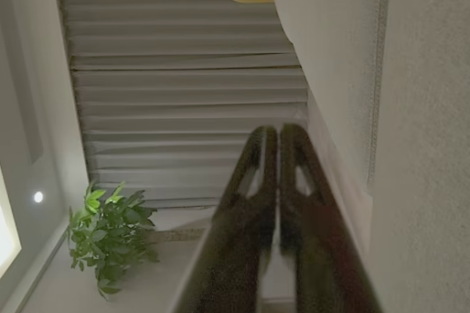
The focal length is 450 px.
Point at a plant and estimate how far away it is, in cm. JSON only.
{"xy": [109, 230], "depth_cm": 336.5}
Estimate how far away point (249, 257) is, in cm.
7.0
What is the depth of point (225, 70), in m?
3.870
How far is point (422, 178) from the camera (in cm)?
29.0
